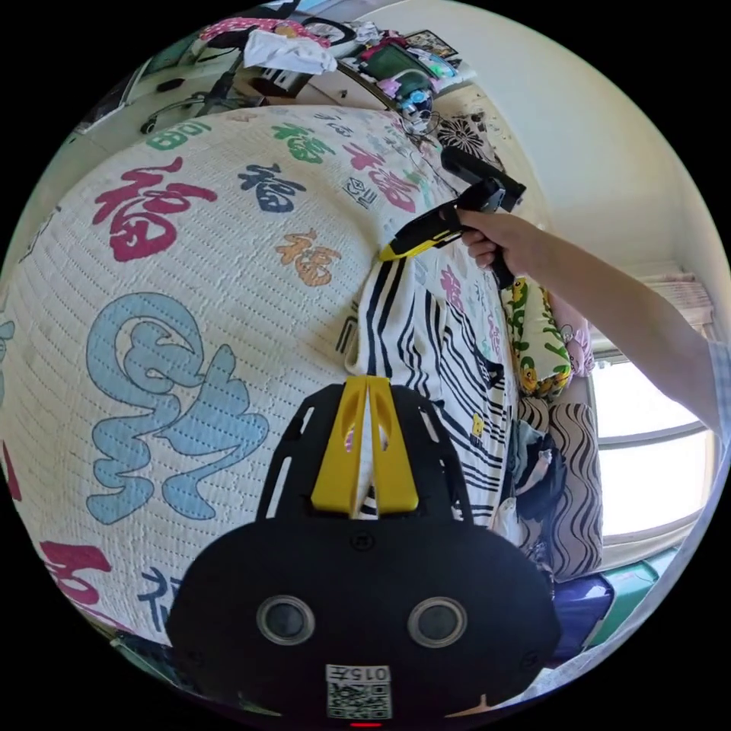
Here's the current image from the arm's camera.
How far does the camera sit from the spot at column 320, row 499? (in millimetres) 61 mm.
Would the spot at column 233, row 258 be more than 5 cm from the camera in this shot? Yes.
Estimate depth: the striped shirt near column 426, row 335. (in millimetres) 300 mm.
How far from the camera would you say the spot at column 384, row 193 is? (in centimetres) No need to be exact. 28 cm.
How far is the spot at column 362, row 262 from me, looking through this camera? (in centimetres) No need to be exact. 22 cm.
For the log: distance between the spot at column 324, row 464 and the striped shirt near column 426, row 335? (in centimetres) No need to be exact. 26 cm.
